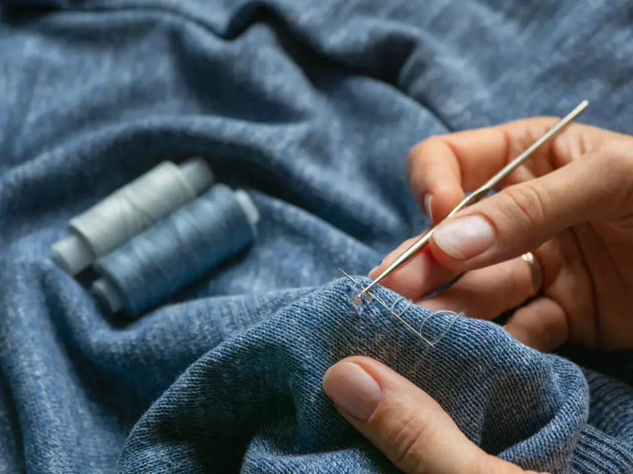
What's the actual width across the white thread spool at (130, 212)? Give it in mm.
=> 18 millimetres
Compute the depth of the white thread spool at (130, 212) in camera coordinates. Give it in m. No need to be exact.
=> 0.33 metres
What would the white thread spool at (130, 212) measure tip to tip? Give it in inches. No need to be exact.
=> 3 inches
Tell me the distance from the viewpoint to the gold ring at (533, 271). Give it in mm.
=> 305 millimetres
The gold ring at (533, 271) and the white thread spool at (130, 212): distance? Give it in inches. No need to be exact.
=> 6 inches
